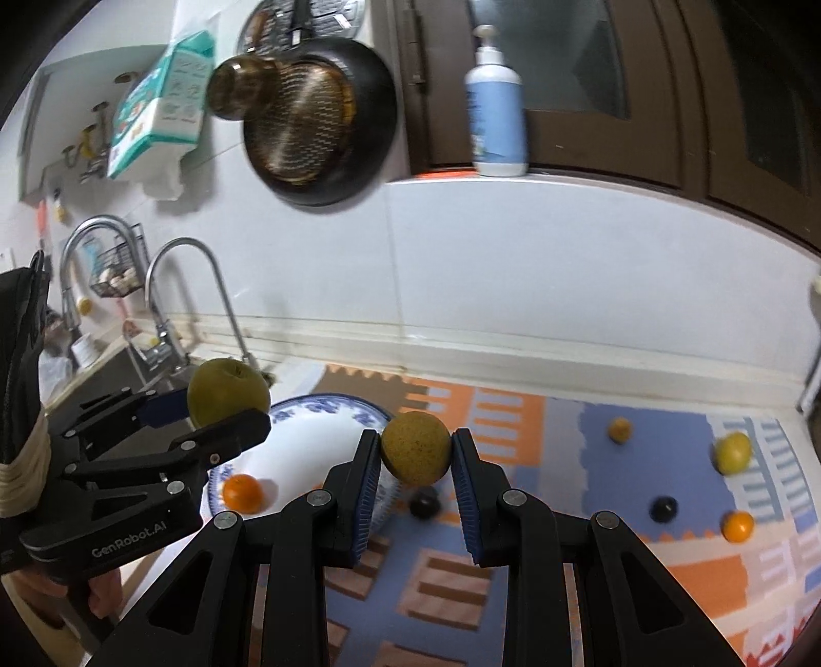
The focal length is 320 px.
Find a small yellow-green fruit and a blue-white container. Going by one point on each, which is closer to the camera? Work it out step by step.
Small yellow-green fruit: pixel (414, 438), depth ≈ 10.7 cm
Blue-white container: pixel (494, 86), depth ≈ 22.8 cm
Compare the depths: 10.7 < 22.8
Closer: small yellow-green fruit
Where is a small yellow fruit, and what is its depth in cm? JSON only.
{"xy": [620, 429], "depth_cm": 27.6}
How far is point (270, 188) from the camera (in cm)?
33.9
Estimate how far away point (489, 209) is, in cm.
30.5
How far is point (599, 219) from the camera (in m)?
0.27
